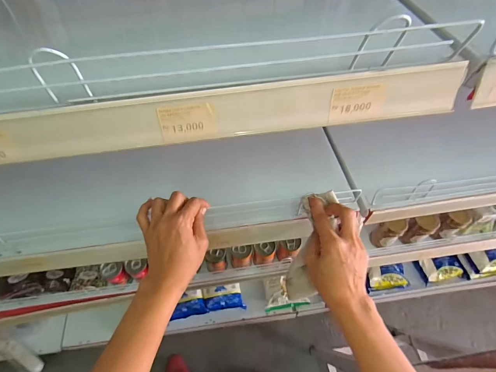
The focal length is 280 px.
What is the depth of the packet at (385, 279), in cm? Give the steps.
Edge pixels: (366, 285), (408, 280)
Real size ≈ 16.3 cm
Size in pixels = √((408 − 366)² + (285 − 280)²) = 42 px
Depth = focal length × real size ÷ size in pixels = 280 × 16.3 ÷ 42 = 108.7 cm
